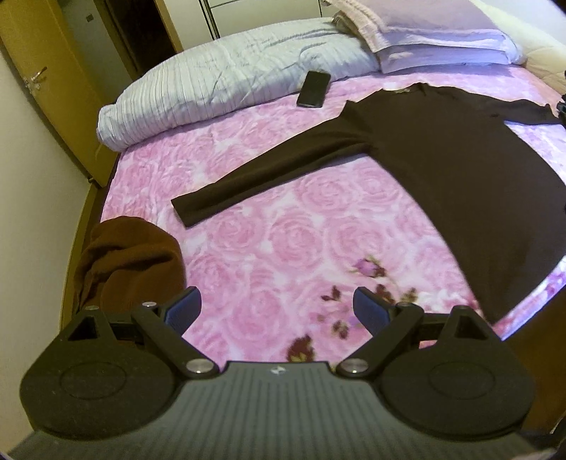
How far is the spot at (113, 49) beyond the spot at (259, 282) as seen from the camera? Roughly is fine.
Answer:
The spot at (113, 49) sits 1537 millimetres further back.
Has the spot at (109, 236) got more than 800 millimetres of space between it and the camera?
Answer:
No.
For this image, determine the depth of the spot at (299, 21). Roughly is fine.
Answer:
973 millimetres or so.
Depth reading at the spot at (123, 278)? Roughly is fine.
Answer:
Roughly 441 millimetres.
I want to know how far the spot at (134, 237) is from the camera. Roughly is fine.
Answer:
Roughly 509 millimetres.
